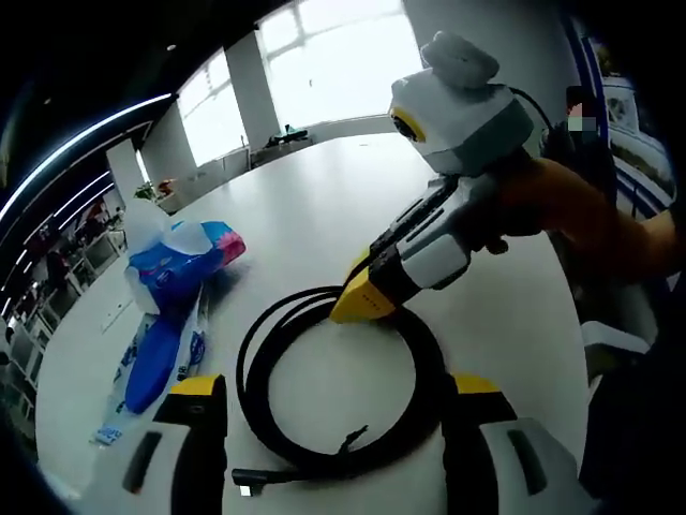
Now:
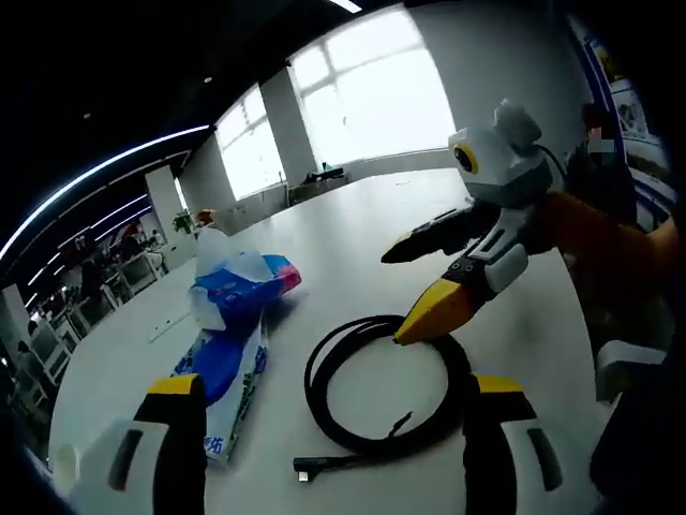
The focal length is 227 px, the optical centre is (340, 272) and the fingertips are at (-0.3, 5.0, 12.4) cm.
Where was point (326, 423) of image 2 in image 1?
[265, 430]
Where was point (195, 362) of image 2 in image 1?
[140, 351]
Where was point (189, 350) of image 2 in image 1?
[134, 338]
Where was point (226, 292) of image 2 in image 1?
[159, 270]
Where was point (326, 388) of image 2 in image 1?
[267, 384]
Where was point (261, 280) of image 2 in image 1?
[198, 252]
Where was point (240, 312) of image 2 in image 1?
[174, 292]
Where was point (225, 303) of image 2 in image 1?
[157, 283]
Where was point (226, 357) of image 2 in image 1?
[162, 347]
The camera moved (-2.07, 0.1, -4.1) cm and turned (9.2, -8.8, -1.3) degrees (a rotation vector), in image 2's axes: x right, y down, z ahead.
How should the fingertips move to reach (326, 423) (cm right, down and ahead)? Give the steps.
In image 1: (265, 430)
Lens distortion: too large to triangulate
Estimated depth ≈ 13.5 cm
Right of the camera ≈ -1.0 cm
Down from the camera ≈ 10.7 cm
From the fingertips = (right, down, depth) - fingertips = (-1.0, 10.7, 13.5) - (-0.3, 5.0, 12.4) = (-0.7, 5.7, 1.1) cm
Is that point where the fingertips would close? no
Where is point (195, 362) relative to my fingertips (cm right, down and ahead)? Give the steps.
In image 1: (140, 351)
Lens distortion: too large to triangulate
Estimated depth ≈ 21.5 cm
Right of the camera ≈ -17.2 cm
Down from the camera ≈ 10.7 cm
From the fingertips = (right, down, depth) - fingertips = (-17.2, 10.7, 21.5) - (-0.3, 5.0, 12.4) = (-16.9, 5.7, 9.1) cm
Is that point where the fingertips would close? no
